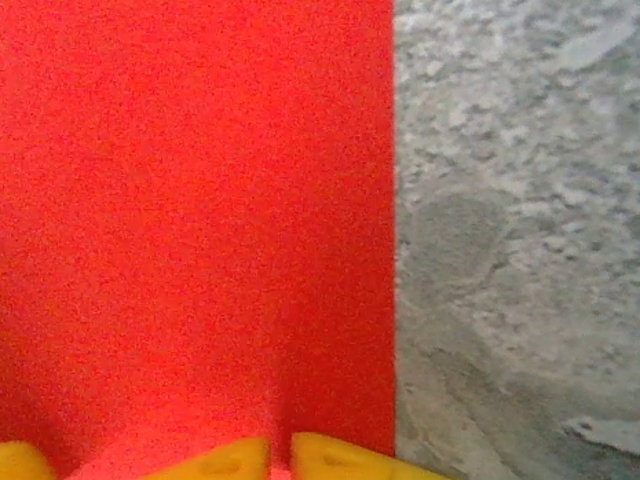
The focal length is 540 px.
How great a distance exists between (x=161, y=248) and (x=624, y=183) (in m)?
0.059

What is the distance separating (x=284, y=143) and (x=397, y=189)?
0.015 m

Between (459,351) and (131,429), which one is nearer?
(459,351)

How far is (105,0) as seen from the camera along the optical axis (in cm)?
6.8

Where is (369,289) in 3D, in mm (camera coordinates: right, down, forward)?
(6, 6, 71)

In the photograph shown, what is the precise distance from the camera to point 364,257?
0.228 feet

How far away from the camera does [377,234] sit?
6.8cm

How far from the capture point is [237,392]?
0.277 ft

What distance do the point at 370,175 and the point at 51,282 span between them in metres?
0.057

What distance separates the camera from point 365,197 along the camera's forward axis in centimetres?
6.6

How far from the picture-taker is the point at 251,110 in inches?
2.65

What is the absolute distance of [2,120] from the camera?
7.8 centimetres

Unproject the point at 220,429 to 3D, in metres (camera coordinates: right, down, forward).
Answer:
(-0.017, 0.032, 0.088)

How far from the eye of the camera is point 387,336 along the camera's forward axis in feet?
0.237

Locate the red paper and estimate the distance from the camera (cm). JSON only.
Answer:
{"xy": [141, 173], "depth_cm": 7.6}

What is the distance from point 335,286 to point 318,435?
2.8cm

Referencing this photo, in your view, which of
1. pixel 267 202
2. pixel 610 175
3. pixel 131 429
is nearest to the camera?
pixel 610 175
